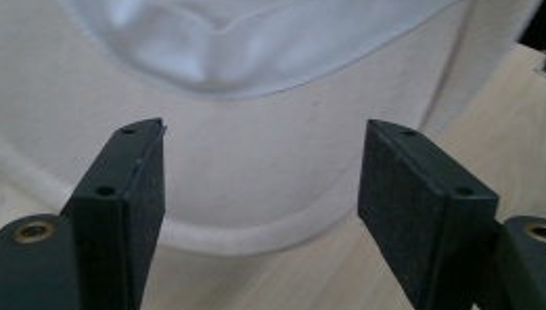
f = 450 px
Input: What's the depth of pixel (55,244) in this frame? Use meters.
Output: 0.07 m.
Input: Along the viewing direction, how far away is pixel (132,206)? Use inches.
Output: 3 in.
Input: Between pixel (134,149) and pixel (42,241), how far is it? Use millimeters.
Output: 30 mm.
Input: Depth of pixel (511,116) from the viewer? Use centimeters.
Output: 37 cm.
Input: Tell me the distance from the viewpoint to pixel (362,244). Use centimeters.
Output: 27 cm.
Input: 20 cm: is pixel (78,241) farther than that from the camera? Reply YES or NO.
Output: NO.
